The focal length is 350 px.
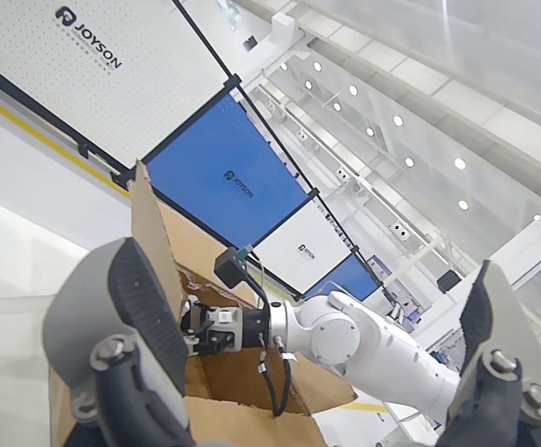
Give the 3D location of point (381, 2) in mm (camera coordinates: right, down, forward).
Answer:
(1914, -3856, 5929)

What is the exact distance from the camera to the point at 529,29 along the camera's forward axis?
4179mm

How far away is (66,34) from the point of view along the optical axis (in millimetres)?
2056

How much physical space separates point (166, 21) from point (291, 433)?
2.430 metres

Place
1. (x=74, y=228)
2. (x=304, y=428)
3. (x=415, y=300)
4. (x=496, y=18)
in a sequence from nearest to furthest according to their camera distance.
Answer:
(x=304, y=428) → (x=74, y=228) → (x=496, y=18) → (x=415, y=300)

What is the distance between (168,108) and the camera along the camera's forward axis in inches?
99.98

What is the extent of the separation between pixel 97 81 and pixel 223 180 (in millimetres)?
1195

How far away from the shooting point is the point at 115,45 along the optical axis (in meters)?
2.186

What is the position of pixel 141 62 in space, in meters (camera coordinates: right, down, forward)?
(-0.812, -1.015, 2.293)

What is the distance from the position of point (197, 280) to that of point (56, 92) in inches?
86.43

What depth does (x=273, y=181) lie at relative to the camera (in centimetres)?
337.7

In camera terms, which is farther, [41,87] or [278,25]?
[278,25]

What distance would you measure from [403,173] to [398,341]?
7.567 m

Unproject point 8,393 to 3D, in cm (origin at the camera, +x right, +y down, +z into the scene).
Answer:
(-28.3, 18.2, 37.2)

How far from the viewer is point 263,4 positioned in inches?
308.14

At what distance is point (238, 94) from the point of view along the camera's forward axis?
2710 mm

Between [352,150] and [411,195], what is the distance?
164.6cm

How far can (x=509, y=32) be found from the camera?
444.9 centimetres

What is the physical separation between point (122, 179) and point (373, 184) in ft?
19.156

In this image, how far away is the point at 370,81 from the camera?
6.974 m

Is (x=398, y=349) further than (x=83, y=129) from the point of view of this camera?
No

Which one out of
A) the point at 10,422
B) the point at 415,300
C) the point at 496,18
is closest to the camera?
the point at 10,422

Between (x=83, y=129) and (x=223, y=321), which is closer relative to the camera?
(x=223, y=321)
